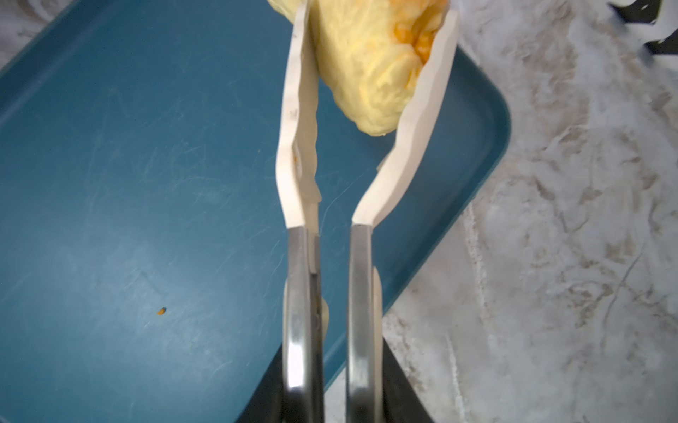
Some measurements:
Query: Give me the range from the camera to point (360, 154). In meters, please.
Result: about 0.171 meters
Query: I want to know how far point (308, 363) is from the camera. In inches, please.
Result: about 2.5 inches
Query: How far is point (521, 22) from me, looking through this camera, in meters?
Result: about 0.193 meters
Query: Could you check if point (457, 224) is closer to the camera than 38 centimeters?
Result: yes
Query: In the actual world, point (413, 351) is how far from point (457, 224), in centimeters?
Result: about 9.6 centimeters
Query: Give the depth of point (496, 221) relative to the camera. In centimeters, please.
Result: about 18.7 centimeters
